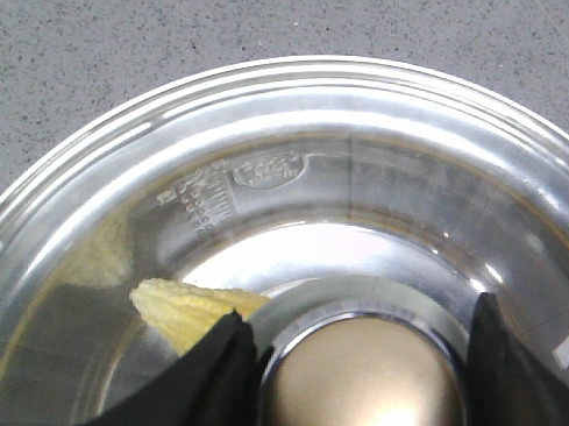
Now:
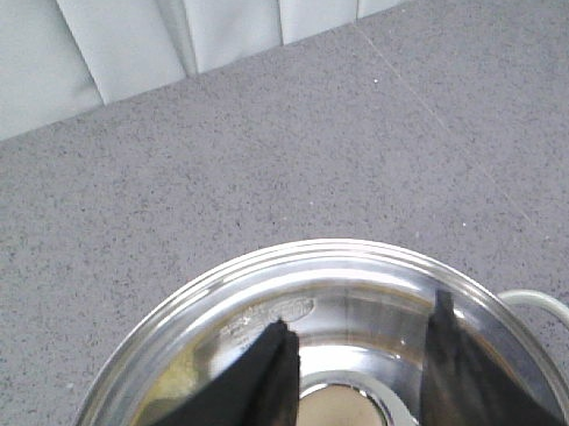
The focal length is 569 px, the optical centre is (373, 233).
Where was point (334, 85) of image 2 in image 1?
out of view
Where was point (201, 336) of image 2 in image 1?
[127, 206]
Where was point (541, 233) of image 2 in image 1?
out of view
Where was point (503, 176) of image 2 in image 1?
[555, 2]
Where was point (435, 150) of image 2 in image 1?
out of view
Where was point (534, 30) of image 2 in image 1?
out of view
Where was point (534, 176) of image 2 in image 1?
out of view
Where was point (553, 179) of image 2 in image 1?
out of view
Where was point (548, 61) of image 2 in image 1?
out of view
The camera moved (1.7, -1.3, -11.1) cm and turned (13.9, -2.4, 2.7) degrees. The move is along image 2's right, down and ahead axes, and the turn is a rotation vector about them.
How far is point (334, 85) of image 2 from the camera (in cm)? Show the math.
Match in image 1: out of view, so can't triangulate
Estimated depth ~ 58.8 cm
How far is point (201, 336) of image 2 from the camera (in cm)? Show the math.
Match in image 1: (127, 206)
Lens distortion: small
Without the rotation = (127, 206) rotated by (-13.9, 2.4, -2.7) degrees = (152, 356)
Disparity in x = 152 - 201 = -49 px
Pixels from centre = 152 - 373 = -221 px
Depth = (focal length * move right - pixels from centre * move ahead) / disparity = (569 * 1.7 - (-221) * (-11.1)) / (-49) = (967.3 - 2453.1) / (-49) = -1485.8 / (-49) = 30.3 cm
